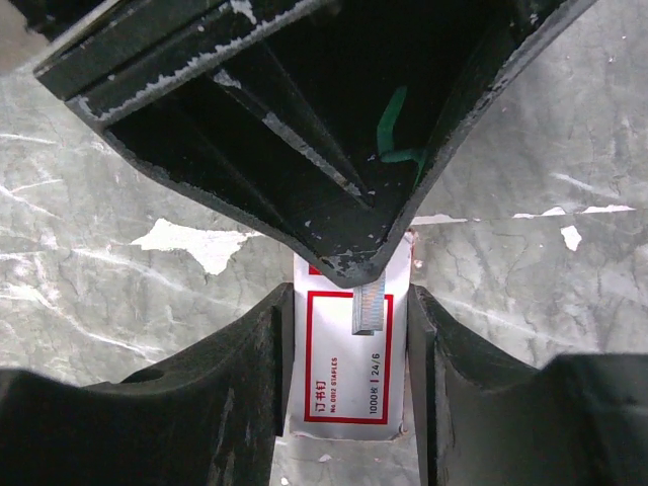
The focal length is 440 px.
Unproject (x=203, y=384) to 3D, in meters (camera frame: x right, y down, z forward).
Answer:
(-0.018, 0.022, 0.070)

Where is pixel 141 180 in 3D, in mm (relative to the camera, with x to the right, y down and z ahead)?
(-62, -21, 158)

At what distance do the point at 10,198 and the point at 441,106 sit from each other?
0.155 metres

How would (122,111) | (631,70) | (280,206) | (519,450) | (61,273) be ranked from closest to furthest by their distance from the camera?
(519,450), (122,111), (280,206), (631,70), (61,273)

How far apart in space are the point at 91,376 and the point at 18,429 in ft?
0.491

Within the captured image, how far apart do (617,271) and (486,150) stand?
0.063 meters

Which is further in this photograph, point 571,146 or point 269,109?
point 571,146

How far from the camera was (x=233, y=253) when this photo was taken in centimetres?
15.7

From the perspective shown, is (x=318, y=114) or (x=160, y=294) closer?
(x=318, y=114)

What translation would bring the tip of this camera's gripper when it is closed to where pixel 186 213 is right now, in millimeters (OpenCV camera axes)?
(-57, -28, 8)

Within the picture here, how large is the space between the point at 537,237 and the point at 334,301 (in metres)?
0.073

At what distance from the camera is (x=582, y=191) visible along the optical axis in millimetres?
142

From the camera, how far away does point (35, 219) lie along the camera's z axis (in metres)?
0.163

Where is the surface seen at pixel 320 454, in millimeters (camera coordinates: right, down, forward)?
(-1, 77, 162)

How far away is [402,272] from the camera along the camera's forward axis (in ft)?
0.444

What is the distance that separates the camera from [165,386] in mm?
70

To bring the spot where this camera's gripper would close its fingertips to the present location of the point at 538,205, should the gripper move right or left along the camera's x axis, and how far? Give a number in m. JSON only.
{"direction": "right", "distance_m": 0.063}

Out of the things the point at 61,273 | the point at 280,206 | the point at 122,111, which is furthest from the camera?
the point at 61,273

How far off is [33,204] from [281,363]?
0.112 meters

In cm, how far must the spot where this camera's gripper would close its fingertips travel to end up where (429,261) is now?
2.9

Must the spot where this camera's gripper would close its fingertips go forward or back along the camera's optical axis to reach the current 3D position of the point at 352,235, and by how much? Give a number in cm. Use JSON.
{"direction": "back", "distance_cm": 4.1}

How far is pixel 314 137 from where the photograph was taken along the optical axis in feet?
0.265

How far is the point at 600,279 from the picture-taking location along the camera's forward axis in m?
0.144

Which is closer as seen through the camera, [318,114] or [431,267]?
[318,114]

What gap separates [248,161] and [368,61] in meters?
0.032

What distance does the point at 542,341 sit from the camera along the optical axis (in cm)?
14.9

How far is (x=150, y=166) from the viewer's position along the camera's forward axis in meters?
0.075
